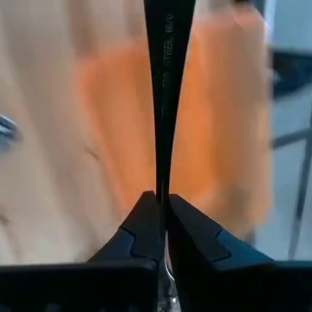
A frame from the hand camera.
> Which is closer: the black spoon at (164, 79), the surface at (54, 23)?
The black spoon at (164, 79)
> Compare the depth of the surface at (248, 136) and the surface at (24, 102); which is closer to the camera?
The surface at (24, 102)
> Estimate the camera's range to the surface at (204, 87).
26 cm
